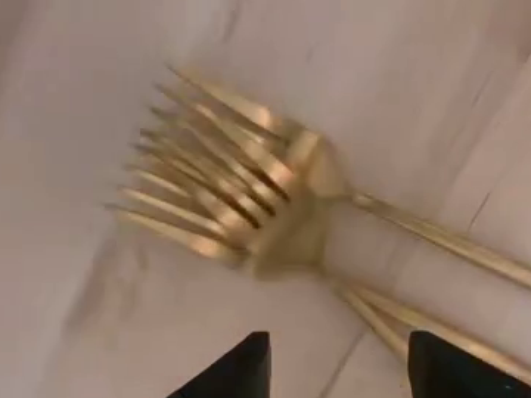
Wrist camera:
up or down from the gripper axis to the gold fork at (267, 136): Up.
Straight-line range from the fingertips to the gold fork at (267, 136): 72 mm.
